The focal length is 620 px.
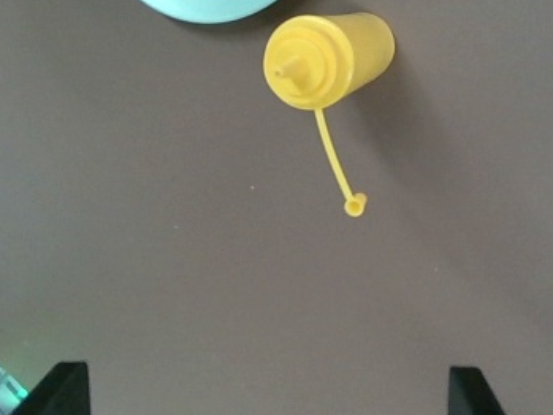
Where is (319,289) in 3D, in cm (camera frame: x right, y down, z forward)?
(3.5, 6.4, 49.8)

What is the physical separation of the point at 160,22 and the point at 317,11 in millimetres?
130

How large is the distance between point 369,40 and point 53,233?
1.217 ft

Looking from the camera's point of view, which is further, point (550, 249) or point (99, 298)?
point (99, 298)

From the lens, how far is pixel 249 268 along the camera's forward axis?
51.7cm

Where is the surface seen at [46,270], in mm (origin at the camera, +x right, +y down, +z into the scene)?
(-217, 58, 601)

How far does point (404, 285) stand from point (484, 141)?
5.01 inches

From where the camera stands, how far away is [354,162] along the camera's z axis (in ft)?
1.49

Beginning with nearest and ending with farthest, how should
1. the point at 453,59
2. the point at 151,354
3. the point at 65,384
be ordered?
the point at 65,384 < the point at 453,59 < the point at 151,354

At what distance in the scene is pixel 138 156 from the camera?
524 mm

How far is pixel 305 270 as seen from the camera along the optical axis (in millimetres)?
498

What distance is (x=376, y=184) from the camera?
1.486 feet

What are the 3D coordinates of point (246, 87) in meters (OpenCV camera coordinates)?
(-0.023, -0.093, 0.469)

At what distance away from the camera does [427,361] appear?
19.01 inches

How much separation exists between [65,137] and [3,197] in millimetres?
100

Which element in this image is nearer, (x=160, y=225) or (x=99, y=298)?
(x=160, y=225)

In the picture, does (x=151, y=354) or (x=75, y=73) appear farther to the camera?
(x=151, y=354)

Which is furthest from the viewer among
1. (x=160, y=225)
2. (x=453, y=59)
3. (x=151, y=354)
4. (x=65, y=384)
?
(x=151, y=354)

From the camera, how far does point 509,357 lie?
0.46m

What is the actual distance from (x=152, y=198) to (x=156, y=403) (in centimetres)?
20.3

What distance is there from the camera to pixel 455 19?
15.60 inches

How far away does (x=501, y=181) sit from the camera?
1.371 ft

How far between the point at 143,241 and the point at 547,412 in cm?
35.4
